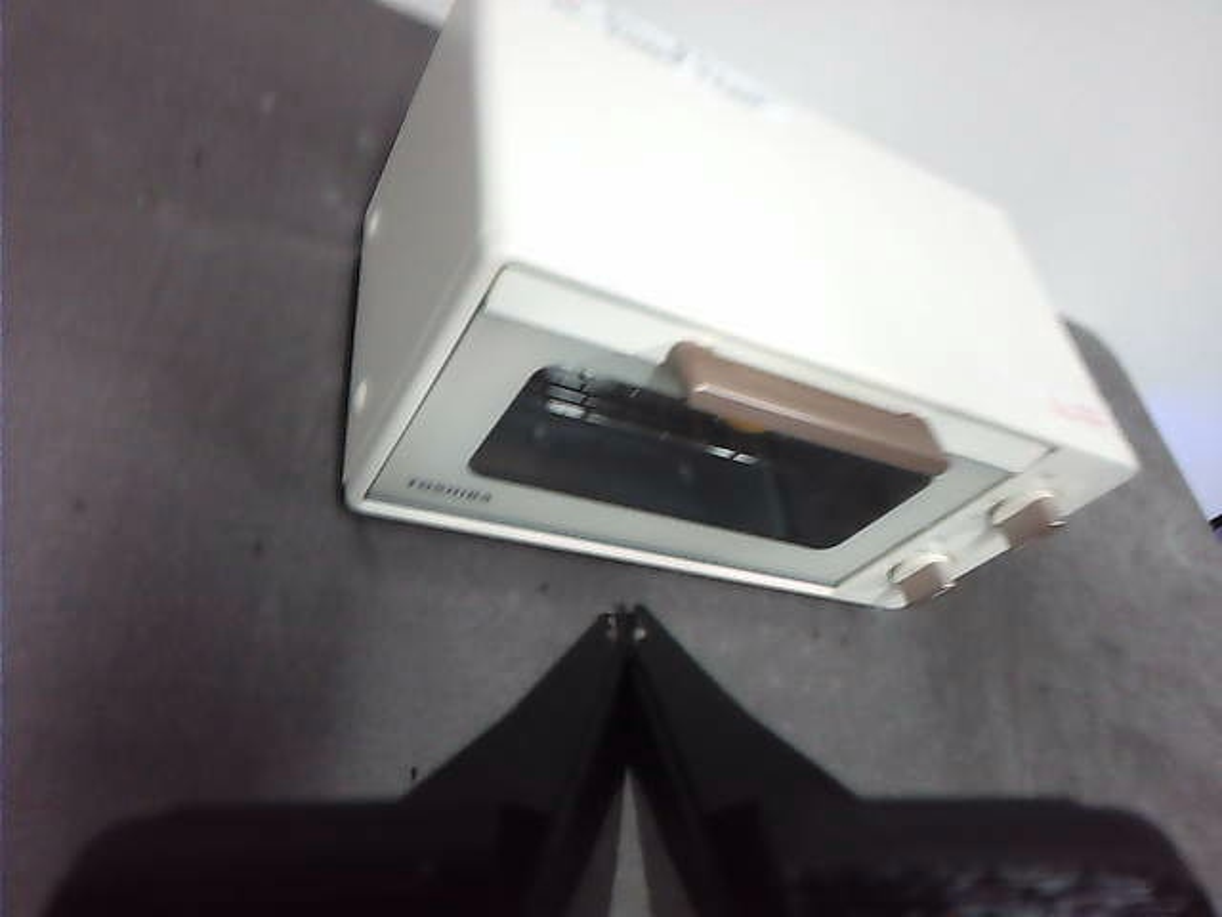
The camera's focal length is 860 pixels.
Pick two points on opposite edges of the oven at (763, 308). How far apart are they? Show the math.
Physical size: about 39.4 cm
Endpoints: (365, 237), (1083, 366)
Size in the image = sqrt((1083 - 365)^2 + (366 - 237)^2) = 729 px
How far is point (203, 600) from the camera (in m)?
0.369
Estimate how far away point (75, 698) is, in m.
0.327
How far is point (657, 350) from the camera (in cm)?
32.9
